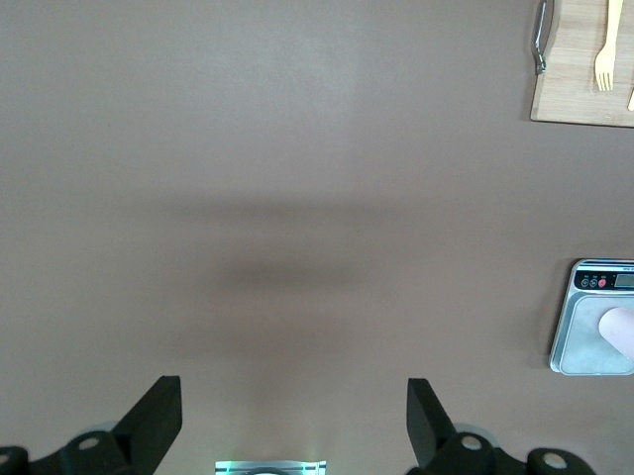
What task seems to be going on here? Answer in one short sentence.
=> The robot seems to be weighing an item.
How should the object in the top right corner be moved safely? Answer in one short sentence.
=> Lift it by its metal handle and keep it level so nothing slides off.
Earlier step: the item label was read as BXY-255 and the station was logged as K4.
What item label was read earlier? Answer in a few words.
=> BXY-255
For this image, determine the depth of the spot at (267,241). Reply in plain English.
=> Estimated at 55.7 cm.
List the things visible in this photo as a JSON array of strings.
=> ["digital scale", "white rounded object", "wooden board or tray with metal handle", "light-coloured fork", "black gripper fingers", "plain light surface"]
